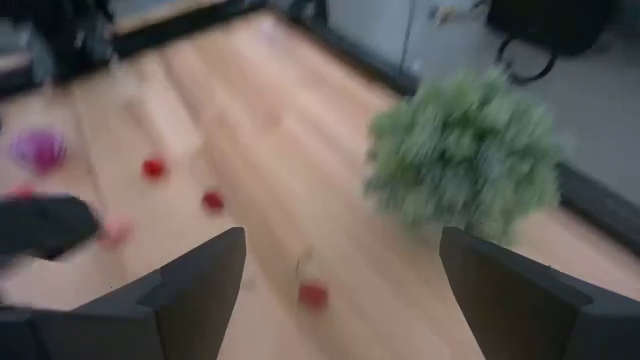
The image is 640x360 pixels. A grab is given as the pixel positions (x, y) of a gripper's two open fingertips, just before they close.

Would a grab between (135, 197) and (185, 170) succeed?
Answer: No

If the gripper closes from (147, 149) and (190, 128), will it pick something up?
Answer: No

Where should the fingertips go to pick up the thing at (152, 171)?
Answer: [[136, 180], [172, 161]]

